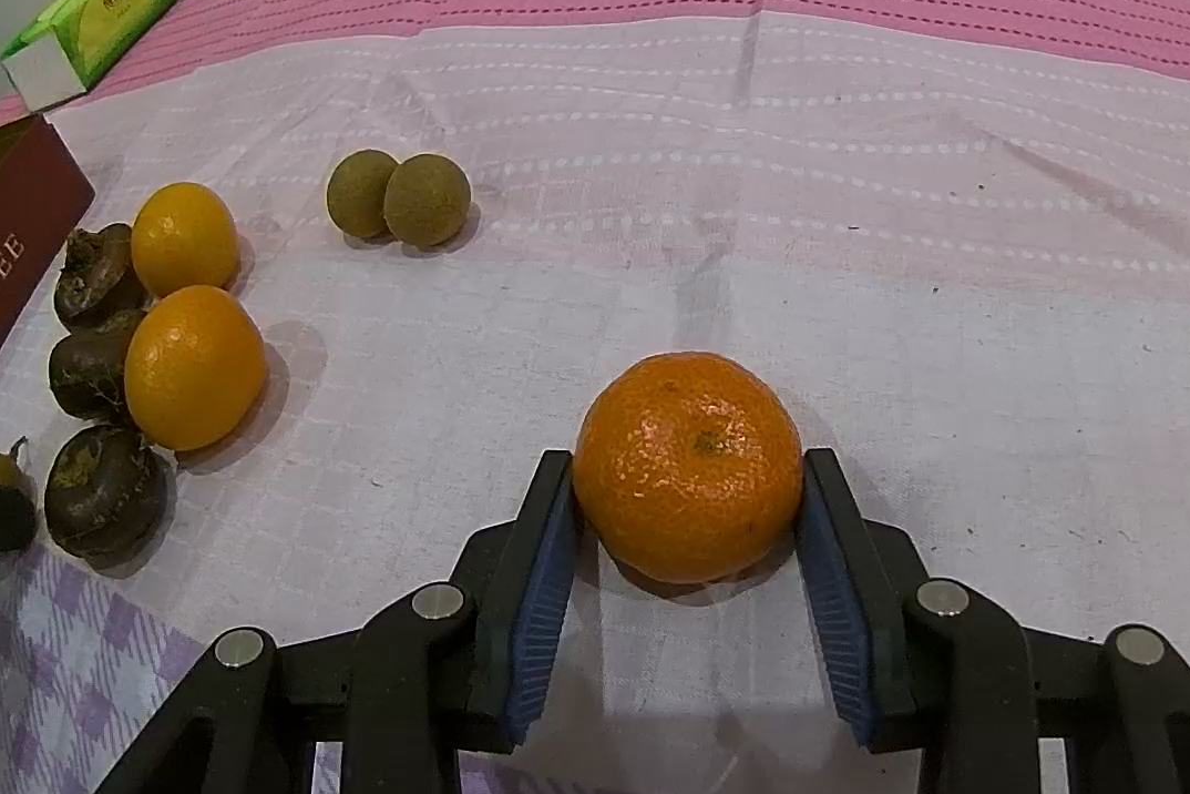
farther from viewpoint the tangerine at <687, 457> vs the cloth at <1155, 287> - the cloth
the tangerine at <687, 457> width, estimated - 4 cm
dist the tangerine at <687, 457> to the cloth at <1155, 287> - 13 cm
